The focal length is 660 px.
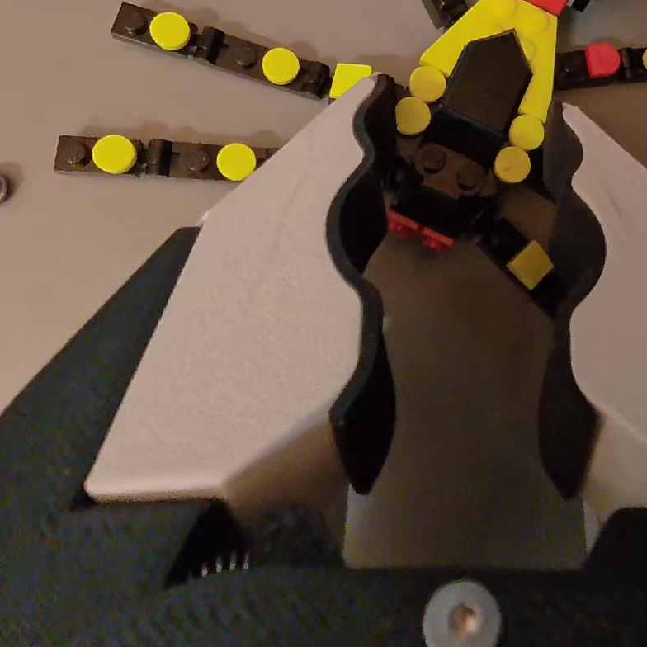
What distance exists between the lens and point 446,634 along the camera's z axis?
0.186 feet

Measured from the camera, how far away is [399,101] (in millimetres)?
136

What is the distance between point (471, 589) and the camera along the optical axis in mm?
57

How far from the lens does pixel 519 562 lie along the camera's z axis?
0.509 feet

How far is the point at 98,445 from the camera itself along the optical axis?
7.8 centimetres

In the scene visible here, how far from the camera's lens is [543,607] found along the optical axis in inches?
2.16

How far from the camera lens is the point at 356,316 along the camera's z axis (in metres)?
0.08

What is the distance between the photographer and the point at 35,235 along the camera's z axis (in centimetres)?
15.6
